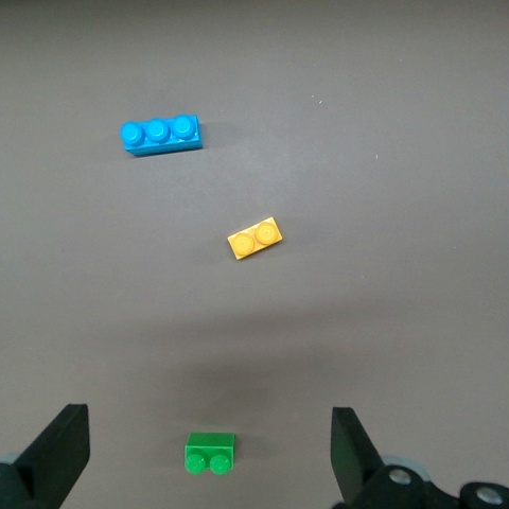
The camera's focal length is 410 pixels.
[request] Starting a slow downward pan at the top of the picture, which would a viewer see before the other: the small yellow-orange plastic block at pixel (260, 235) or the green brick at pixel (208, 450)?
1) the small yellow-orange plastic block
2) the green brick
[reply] 1
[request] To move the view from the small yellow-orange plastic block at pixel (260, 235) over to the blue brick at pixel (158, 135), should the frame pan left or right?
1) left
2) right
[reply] 1
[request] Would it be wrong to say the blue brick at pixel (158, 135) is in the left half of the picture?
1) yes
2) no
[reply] 2
